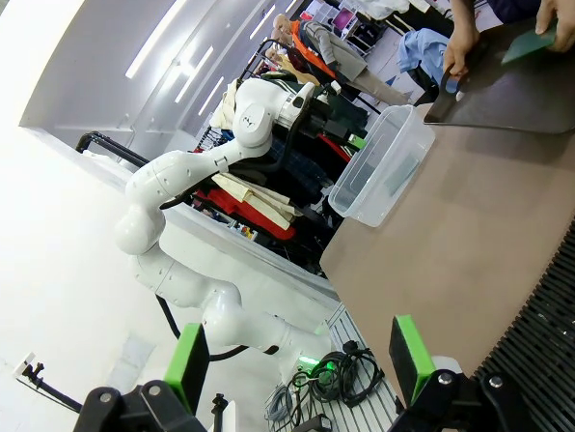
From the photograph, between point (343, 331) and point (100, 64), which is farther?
point (100, 64)

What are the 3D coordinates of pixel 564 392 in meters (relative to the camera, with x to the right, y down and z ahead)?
(0.280, 0.175, 0.236)

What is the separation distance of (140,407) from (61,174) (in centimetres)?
212.4

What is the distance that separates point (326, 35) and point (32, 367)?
10.722ft

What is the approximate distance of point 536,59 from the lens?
0.46 metres

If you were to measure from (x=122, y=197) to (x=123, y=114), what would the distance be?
6.898 ft

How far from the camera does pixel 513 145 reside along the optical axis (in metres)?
0.53

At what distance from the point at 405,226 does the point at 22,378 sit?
878 millimetres

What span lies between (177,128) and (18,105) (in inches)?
184.98

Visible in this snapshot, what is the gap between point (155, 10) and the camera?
8.314 ft

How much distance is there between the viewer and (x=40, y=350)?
1928mm

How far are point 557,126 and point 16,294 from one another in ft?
9.01

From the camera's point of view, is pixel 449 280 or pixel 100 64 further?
pixel 100 64

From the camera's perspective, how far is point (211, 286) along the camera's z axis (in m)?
0.94

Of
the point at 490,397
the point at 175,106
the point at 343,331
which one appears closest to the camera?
the point at 490,397

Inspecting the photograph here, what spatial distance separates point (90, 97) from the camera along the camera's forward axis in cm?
244.6

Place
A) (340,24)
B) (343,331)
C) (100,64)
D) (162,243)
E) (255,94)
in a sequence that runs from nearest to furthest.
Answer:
(255,94), (343,331), (162,243), (100,64), (340,24)

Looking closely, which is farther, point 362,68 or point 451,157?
point 362,68

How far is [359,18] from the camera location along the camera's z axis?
618.5 cm

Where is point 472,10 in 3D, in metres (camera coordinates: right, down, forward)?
(0.398, -0.452, 0.589)

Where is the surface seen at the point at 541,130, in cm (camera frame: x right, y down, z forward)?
(35.8, -12.4, 39.0)

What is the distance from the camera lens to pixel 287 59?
12.575ft

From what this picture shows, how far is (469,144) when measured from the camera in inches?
26.31
